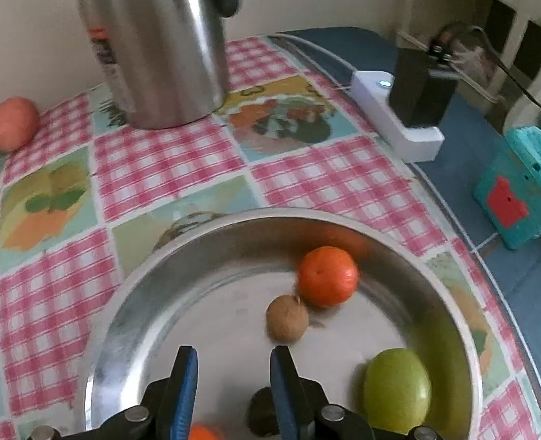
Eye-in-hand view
distance from the steel bowl at pixel <141, 283> to the steel kettle at pixel <156, 23> is roughly 20.6 cm
distance from pixel <18, 158> to pixel <25, 134> is roughly 3.1 cm
distance from pixel <17, 346> to pixel <239, 121> is roughly 28.0 cm
distance from pixel <125, 52> to pixel <312, 328> is roughly 26.0 cm
The estimated depth of the steel kettle at pixel <156, 23> from the camera is 20.7 cm.
